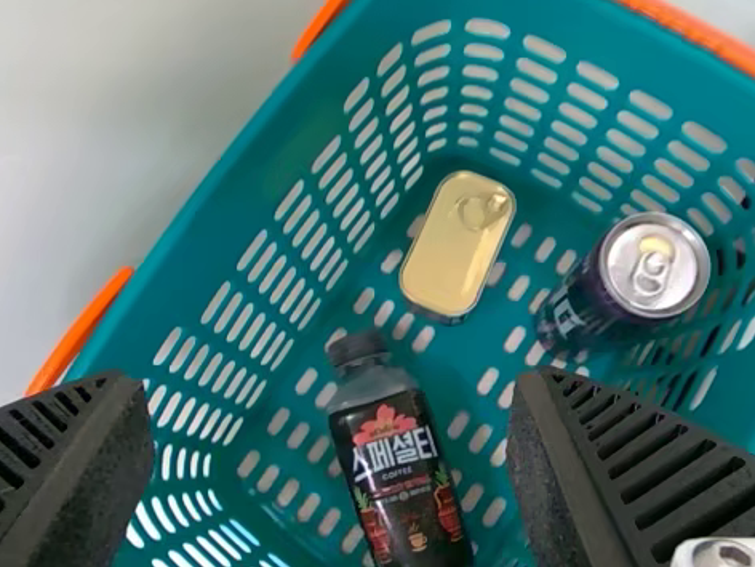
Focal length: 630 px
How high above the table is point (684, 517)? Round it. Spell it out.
twelve inches
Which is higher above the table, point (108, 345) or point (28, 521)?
point (28, 521)
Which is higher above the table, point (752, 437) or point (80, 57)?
point (752, 437)
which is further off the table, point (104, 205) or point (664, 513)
point (664, 513)
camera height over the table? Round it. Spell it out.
fifteen inches
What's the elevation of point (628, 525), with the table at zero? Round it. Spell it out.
twelve inches
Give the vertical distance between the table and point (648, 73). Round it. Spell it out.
two inches
